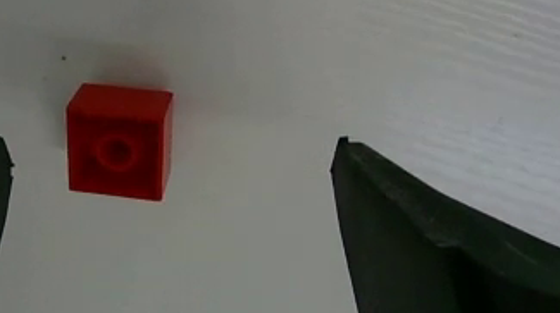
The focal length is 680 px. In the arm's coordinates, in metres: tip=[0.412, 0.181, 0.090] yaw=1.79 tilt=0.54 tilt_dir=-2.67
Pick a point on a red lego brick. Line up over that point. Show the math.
Red lego brick: pixel (118, 124)
Spot straight below the gripper: (213, 44)
Error right in the picture ≈ -0.027 m
Error up in the picture ≈ -0.022 m
Picture right, in the arm's axes = (cos(yaw), sin(yaw)) = (cos(1.79), sin(1.79)) = (-0.217, 0.976)
Picture up, in the arm's axes = (-sin(yaw), cos(yaw)) = (-0.976, -0.217)
Move = error right * picture right + error up * picture up = -0.027 * (-0.217, 0.976) + (-0.022) * (-0.976, -0.217) = (0.027, -0.022) m
New position = tip + move = (0.412, 0.181) + (0.027, -0.022) = (0.439, 0.159) m
Length of the move = sqrt(0.027^2 + (-0.022)^2) = 0.035 m
Already lined up (within 0.02 m)? 0.035 >= 0.02, so no
